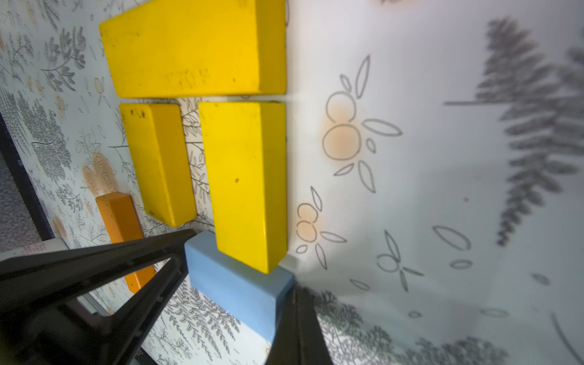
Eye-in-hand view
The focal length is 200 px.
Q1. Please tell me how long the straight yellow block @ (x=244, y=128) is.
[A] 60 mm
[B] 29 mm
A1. A

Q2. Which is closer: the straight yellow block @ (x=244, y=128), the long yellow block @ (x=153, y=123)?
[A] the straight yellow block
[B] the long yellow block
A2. A

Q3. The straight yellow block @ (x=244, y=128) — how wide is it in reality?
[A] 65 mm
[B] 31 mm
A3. B

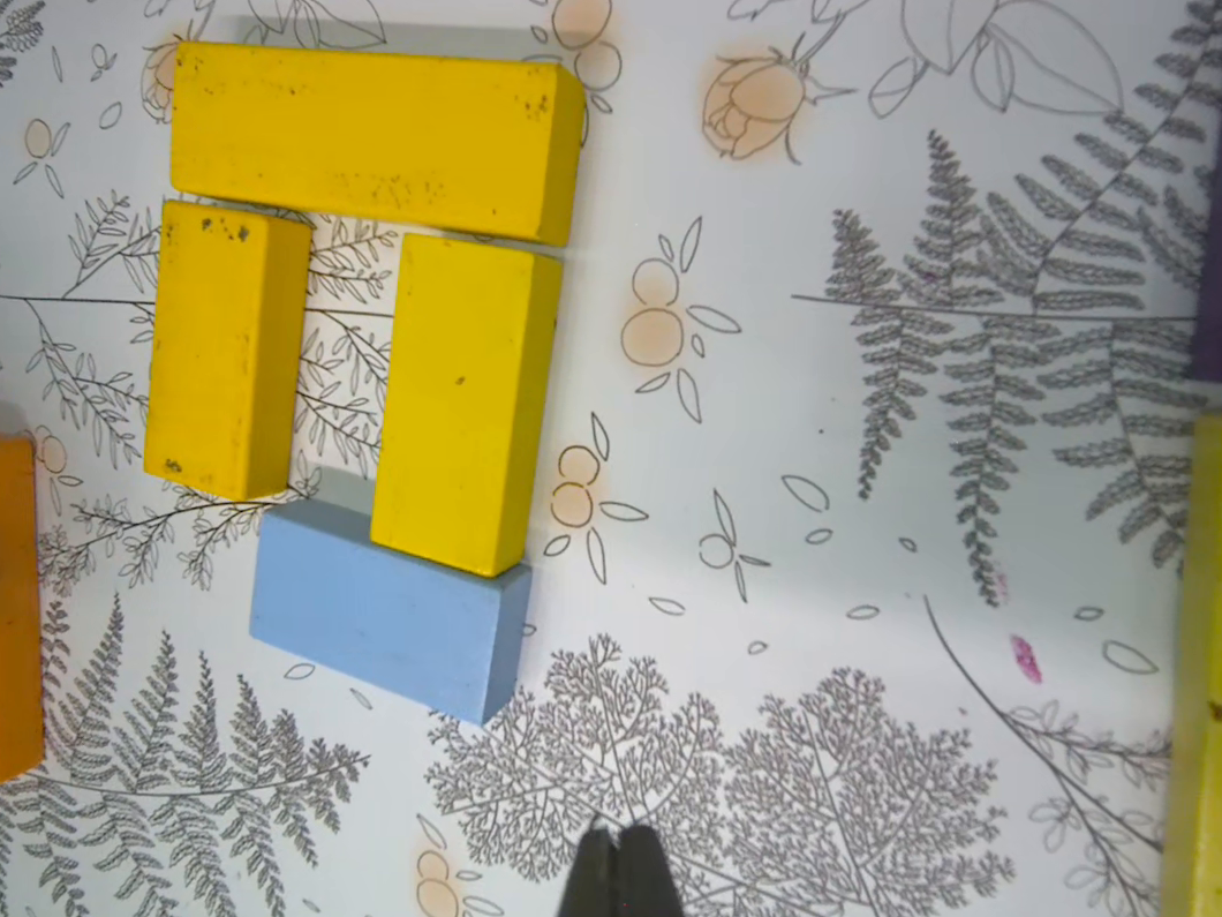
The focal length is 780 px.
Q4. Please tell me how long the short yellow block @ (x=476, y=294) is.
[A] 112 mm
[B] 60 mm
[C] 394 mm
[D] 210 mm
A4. B

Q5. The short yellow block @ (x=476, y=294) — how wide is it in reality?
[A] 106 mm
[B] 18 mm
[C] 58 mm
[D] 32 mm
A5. D

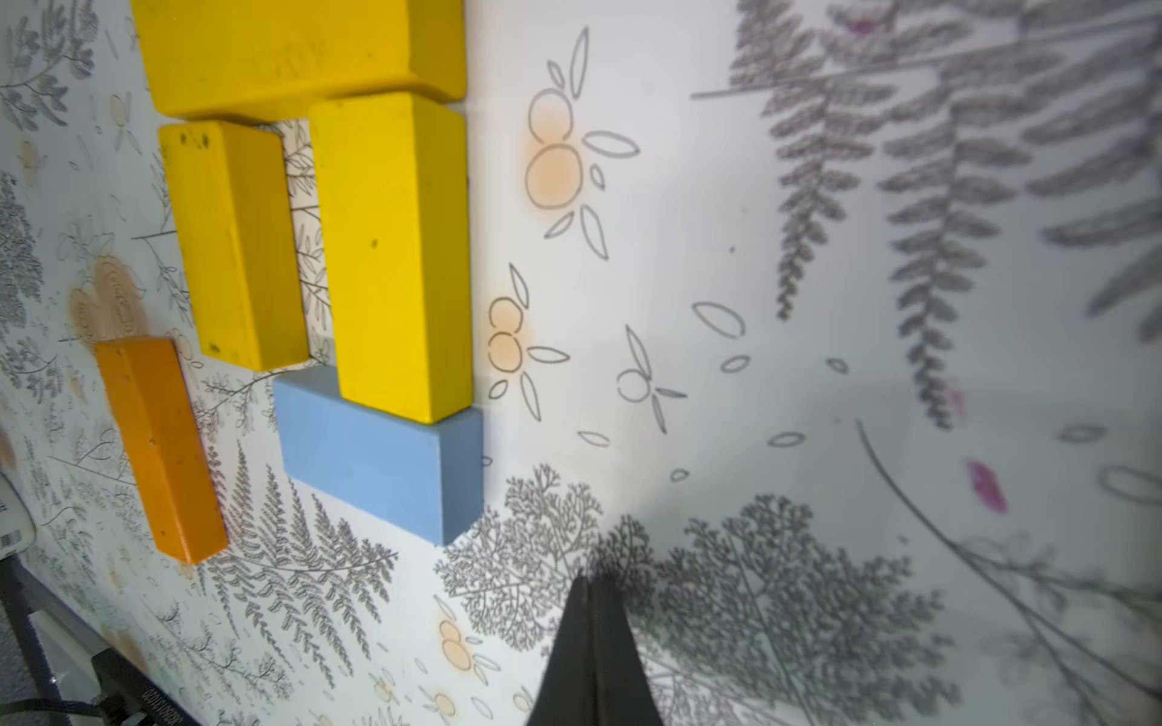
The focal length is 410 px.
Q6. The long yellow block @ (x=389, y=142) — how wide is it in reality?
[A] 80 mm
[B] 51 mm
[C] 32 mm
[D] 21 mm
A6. C

